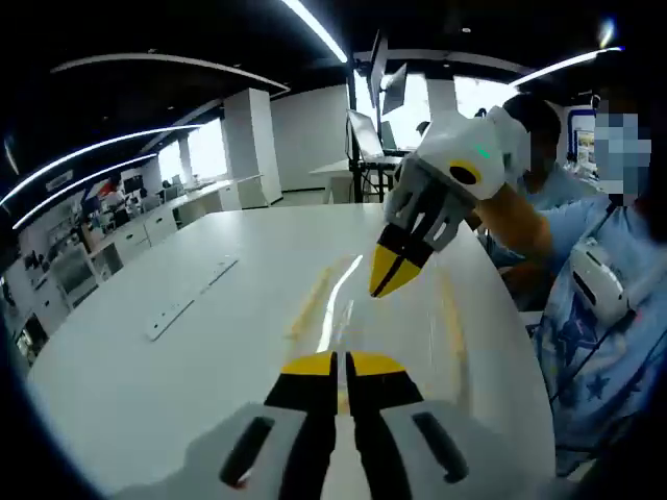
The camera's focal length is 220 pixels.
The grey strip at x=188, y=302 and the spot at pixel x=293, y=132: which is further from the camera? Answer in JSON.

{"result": "spot at pixel x=293, y=132"}

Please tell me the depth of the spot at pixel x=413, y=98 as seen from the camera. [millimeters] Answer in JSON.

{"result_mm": 3876}

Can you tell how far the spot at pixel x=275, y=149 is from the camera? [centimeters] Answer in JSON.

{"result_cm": 501.1}

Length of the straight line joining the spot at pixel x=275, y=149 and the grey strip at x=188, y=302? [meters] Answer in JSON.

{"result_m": 5.489}

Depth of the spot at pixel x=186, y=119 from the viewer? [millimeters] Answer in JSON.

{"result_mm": 3895}

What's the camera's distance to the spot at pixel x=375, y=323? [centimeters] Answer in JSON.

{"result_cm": 28.2}

